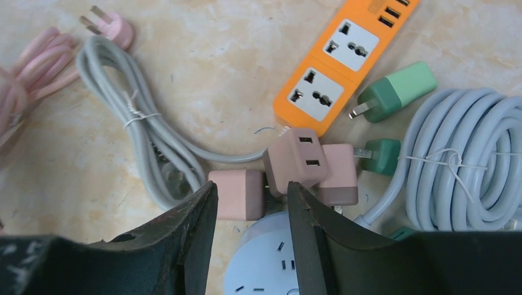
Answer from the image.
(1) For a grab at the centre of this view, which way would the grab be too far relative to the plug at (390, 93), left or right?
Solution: left
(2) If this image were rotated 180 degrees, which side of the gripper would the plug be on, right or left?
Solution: left
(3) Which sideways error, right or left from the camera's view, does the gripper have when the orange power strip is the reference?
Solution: left
